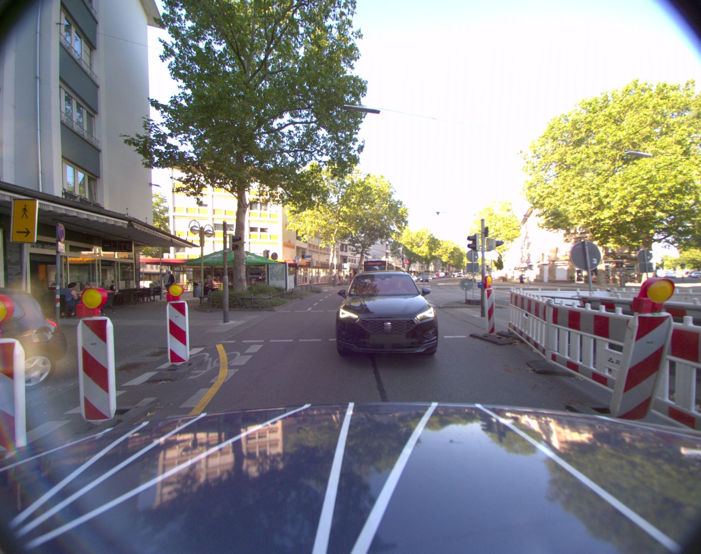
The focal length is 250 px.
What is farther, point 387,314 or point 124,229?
point 124,229

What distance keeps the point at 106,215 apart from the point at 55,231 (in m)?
3.13

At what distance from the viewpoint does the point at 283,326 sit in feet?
27.1

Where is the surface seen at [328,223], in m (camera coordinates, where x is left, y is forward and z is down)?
(3.30, 35.00, -7.95)

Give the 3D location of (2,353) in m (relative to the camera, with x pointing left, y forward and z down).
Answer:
(4.45, 3.13, 0.94)

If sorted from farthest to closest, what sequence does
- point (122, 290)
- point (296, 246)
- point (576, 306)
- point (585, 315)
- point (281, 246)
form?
point (296, 246) → point (281, 246) → point (122, 290) → point (576, 306) → point (585, 315)

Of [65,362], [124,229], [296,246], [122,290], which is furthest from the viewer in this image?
[296,246]

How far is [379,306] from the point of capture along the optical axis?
187 inches

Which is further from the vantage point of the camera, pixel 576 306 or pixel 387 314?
pixel 576 306

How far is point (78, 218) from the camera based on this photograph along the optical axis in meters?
7.40

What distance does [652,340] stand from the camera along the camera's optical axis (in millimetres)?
1834

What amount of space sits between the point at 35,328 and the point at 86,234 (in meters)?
10.8

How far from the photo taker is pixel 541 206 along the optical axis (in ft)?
96.4

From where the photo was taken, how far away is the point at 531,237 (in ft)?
192

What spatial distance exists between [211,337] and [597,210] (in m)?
36.0

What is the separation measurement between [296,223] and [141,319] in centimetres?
2408

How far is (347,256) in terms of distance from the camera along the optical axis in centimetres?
5944

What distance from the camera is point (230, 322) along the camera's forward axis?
9.01 m

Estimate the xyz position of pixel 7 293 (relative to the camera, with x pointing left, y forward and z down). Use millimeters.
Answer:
(10947, 7827, 436)

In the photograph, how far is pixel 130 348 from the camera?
592 centimetres

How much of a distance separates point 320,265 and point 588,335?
3863cm

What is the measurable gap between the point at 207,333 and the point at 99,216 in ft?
17.6

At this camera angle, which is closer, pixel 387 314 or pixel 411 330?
pixel 411 330
